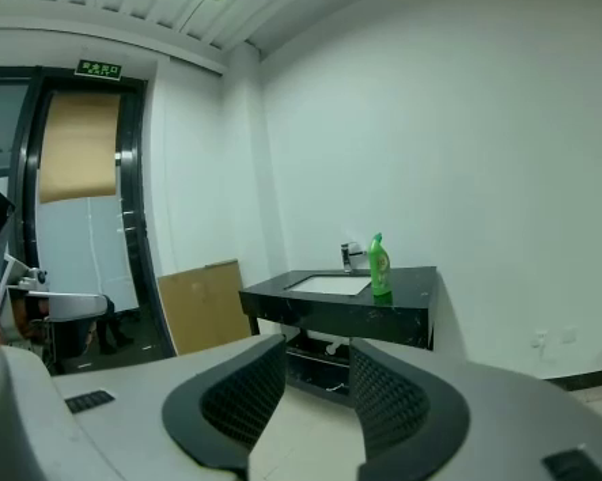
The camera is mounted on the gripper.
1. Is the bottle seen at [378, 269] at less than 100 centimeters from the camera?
Yes
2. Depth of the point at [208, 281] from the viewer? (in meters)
1.34 meters
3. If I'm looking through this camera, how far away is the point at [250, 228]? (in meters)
1.44 meters
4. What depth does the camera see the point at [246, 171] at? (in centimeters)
140 centimeters
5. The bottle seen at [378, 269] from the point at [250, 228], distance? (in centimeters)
99 centimeters
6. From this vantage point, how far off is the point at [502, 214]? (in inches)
27 inches
